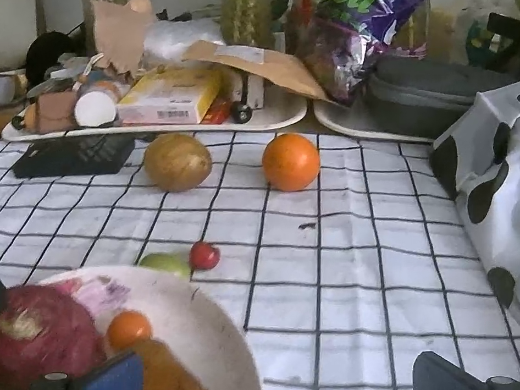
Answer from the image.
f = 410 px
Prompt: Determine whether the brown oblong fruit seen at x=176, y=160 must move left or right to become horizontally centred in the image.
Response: Right

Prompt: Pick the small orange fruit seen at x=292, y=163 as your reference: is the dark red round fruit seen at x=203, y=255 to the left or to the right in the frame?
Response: Left

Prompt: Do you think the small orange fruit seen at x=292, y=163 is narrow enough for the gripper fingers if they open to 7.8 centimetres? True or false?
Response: True

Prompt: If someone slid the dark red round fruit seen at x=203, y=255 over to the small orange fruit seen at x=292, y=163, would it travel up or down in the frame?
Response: Up

